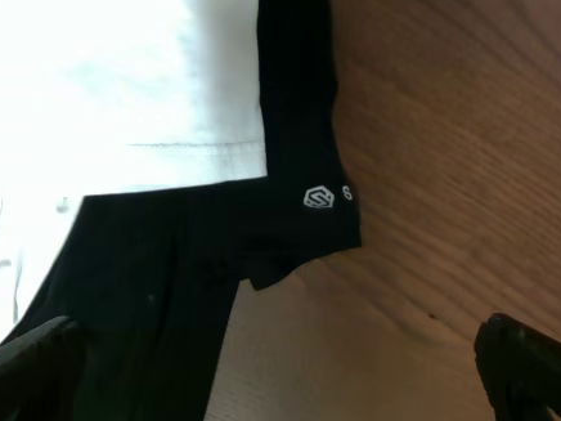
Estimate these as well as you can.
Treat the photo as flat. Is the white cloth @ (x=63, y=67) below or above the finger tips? Above
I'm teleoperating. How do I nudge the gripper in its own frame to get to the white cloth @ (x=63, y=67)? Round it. Left 11 cm, then up 3 cm, then forward 15 cm
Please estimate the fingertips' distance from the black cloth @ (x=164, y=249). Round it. Around 16 cm
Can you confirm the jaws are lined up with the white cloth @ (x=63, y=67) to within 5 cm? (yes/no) No
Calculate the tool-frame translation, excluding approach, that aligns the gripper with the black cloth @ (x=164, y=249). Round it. Left 7 cm, then down 6 cm
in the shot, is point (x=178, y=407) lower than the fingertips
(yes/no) Yes
